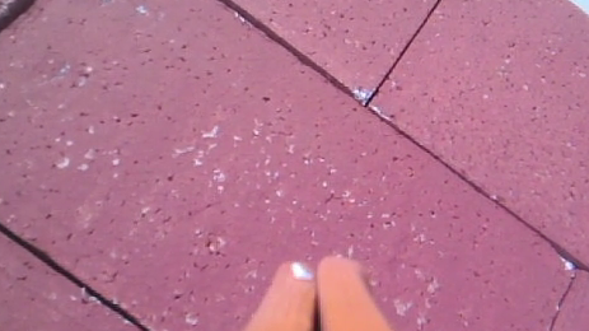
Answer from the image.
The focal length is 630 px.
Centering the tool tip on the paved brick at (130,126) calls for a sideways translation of seven centimetres left.
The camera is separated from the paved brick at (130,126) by twenty-three centimetres.
